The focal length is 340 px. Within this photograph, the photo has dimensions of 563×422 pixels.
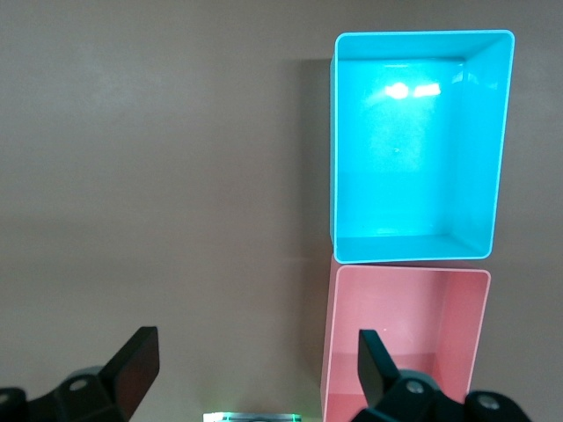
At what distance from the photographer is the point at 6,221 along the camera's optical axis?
54.5 centimetres

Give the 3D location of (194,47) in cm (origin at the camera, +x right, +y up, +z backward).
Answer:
(-13.0, 24.0, -49.4)

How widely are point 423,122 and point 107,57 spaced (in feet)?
1.597

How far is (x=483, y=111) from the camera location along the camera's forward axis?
47.3 centimetres

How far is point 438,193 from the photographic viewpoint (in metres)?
0.551

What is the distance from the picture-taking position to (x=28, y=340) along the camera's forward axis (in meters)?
0.593

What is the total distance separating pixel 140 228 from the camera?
1.810 ft

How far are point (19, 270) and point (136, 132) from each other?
312mm

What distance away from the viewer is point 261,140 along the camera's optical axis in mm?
527

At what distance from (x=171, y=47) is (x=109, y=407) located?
51.1 centimetres

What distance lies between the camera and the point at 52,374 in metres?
0.609

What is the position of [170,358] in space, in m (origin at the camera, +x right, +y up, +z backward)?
(-0.204, -0.263, -0.609)

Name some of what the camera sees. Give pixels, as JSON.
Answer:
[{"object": "blue bin", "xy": [423, 35]}]

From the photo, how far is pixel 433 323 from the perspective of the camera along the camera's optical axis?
1.966 feet

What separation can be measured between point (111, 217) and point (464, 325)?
59.2 centimetres
